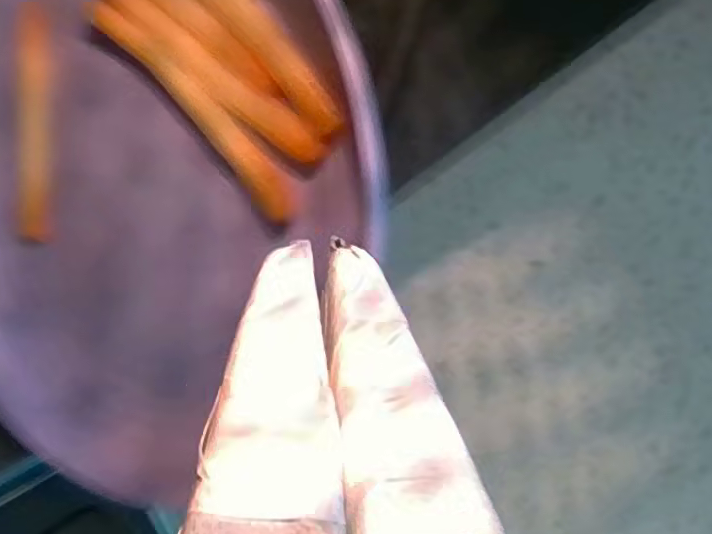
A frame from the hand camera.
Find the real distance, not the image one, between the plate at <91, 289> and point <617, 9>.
7.0 in
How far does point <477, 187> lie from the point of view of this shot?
8.8 in
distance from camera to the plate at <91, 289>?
8.1 in
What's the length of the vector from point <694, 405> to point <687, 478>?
1.0 in
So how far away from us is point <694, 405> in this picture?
8.3 in
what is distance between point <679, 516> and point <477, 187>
4.9 in
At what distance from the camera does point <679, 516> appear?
8.7 in
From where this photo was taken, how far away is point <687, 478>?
8.5 in
